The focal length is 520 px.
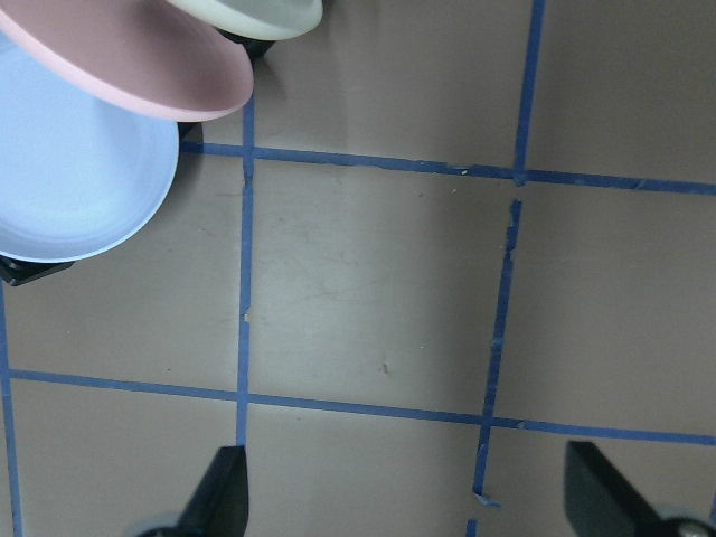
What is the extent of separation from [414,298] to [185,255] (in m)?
0.219

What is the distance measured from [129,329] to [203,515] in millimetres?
437

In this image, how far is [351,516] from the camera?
0.540 metres

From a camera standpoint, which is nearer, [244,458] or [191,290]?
[244,458]

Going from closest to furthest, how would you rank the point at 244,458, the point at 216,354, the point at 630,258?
the point at 244,458, the point at 630,258, the point at 216,354

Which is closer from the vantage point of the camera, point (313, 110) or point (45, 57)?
point (45, 57)

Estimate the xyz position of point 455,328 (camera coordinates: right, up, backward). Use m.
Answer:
(0.090, -0.055, -0.491)

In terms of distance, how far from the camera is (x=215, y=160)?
467 millimetres

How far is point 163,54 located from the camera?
0.351 m

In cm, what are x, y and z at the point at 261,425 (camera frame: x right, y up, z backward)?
(-10.0, -15.6, -52.2)

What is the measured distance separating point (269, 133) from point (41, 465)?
16.59 inches

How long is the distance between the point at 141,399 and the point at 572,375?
42.4 cm

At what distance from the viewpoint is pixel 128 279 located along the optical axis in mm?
494

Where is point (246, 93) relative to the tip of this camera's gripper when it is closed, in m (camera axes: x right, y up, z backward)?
(-0.098, 0.190, -0.227)

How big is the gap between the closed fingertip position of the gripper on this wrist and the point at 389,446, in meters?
0.380

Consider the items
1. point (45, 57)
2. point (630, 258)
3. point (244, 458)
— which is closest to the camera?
point (244, 458)

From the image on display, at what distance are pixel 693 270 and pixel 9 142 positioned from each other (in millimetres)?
615

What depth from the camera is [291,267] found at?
485 millimetres

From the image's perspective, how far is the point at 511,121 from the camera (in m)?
0.448

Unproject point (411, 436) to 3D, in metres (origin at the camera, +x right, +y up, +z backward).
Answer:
(0.050, -0.166, -0.518)

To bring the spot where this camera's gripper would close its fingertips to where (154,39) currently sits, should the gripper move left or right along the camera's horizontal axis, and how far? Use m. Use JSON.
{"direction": "left", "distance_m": 0.153}

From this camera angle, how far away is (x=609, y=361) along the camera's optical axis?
492 millimetres

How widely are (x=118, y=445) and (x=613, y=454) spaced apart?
500 mm

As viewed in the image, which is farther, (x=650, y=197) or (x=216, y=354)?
(x=216, y=354)

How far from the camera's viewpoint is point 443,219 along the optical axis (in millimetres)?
469

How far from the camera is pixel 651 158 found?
0.450 meters

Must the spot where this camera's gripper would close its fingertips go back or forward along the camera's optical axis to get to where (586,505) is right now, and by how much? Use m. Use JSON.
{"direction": "back", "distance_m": 0.030}
